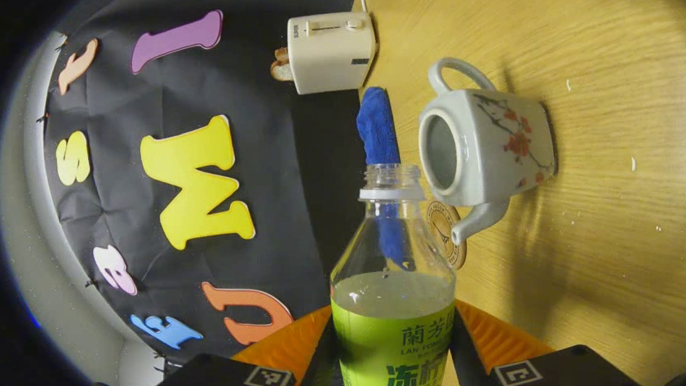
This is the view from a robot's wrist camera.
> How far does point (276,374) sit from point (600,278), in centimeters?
approx 16.1cm
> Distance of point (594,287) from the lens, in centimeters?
It's 8.4cm away.
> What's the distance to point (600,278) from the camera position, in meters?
0.080m or so.
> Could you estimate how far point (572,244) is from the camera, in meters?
0.104m, roughly.
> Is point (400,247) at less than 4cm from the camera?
Nope
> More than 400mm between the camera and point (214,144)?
Yep
